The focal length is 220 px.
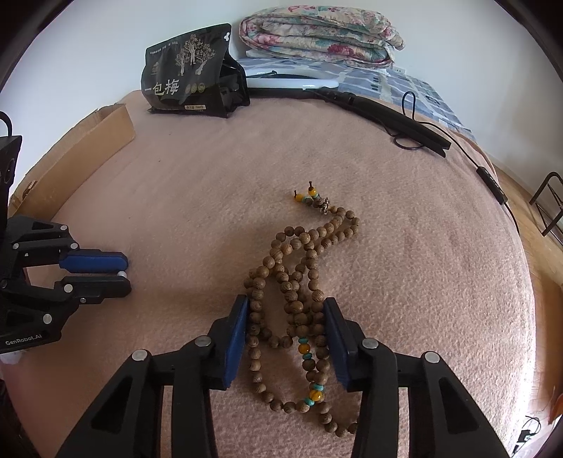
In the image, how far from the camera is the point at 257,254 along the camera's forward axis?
14.0cm

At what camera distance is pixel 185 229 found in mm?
152

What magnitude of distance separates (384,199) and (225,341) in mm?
164

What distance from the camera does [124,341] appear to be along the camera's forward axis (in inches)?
4.08

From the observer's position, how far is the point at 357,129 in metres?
0.25

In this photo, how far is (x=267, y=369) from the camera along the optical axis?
10.0cm

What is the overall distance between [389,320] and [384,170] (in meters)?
0.15

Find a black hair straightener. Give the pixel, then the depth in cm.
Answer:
(384, 116), 25.3 cm

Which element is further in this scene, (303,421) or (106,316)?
(106,316)

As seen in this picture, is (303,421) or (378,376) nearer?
(378,376)

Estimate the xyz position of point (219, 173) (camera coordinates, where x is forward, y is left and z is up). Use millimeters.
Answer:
(190, 59, 67)

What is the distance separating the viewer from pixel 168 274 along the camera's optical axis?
0.13 meters

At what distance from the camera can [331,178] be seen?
0.18 metres

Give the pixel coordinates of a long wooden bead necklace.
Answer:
[299, 282]

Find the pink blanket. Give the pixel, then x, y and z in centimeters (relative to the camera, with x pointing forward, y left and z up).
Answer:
(211, 183), at (18.1, 6.3, 5.4)

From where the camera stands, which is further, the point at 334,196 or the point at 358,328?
the point at 334,196

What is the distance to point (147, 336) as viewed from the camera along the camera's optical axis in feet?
0.35

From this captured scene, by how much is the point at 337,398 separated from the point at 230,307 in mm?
80

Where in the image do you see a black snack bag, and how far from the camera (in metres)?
(192, 76), 0.239 metres

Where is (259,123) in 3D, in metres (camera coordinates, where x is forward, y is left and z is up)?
(0.252, 0.029, 0.159)

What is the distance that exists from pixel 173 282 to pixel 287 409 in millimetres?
103
